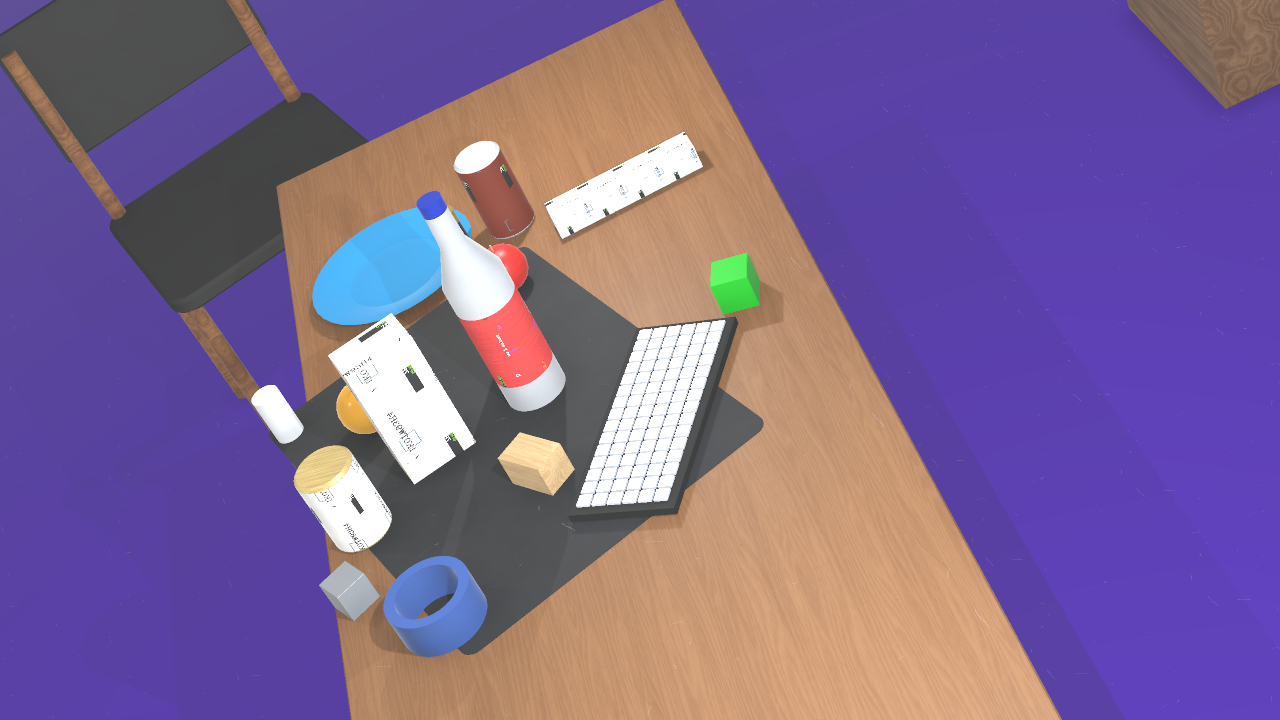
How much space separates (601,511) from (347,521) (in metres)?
0.31

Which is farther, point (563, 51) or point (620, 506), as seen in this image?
point (563, 51)

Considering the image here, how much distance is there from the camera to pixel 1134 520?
282.9 cm

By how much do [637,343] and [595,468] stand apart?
0.660 ft

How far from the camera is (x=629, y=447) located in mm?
2274

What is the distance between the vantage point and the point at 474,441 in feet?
7.92

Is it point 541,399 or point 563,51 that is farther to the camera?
point 563,51

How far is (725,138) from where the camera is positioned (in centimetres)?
269.1

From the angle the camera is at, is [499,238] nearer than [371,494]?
No

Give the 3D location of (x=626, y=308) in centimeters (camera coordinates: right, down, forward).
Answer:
(-1.7, -6.3, 249.9)

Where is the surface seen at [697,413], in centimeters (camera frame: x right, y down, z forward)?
(6.5, 6.0, 227.7)

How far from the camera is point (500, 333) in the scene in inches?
92.32

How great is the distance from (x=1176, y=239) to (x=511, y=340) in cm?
133.5

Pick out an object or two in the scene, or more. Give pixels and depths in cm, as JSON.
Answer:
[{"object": "plate", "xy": [381, 270], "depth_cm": 277.1}, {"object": "block", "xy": [349, 590], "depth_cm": 224.8}]

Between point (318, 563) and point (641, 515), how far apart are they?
137.5cm

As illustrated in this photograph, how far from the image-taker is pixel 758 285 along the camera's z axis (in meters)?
2.42

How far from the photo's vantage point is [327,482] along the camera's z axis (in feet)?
7.49

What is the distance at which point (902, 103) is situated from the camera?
378.8cm
